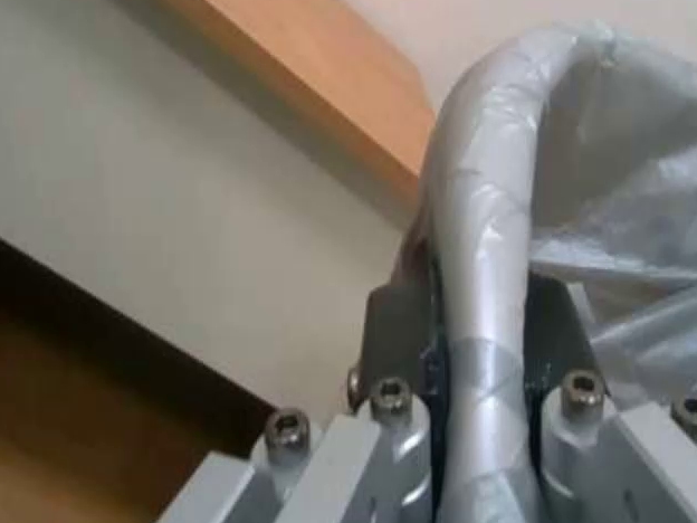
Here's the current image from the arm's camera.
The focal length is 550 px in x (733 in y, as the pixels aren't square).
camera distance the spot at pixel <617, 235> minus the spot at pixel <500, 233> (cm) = 5.9
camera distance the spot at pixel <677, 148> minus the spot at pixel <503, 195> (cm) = 4.3
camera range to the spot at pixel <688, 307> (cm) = 18.2
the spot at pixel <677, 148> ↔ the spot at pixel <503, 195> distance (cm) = 8.6
